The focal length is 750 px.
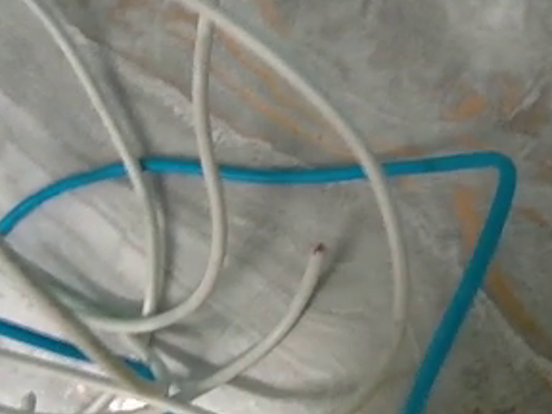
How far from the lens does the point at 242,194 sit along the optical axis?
108 millimetres

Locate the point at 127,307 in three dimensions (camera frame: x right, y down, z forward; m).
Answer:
(-0.021, 0.015, 0.116)

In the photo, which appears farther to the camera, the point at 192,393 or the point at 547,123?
the point at 192,393

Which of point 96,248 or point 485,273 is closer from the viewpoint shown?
point 485,273

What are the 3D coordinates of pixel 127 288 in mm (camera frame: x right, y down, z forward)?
(-21, 12, 116)

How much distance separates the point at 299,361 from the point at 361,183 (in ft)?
0.087

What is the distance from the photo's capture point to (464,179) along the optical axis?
0.315 ft

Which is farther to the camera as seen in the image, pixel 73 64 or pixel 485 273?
pixel 73 64

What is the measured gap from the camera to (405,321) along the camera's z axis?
0.100 m

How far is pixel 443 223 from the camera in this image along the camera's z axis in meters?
0.097

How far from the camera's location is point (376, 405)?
0.102m

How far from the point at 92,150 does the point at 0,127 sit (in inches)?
0.65

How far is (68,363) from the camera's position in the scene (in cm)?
12.1

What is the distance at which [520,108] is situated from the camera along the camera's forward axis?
0.093m

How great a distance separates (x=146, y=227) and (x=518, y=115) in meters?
0.055

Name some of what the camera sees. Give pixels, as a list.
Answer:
- blue cable [342, 169]

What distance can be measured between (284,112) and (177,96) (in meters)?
0.017

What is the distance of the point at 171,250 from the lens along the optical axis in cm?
11.3
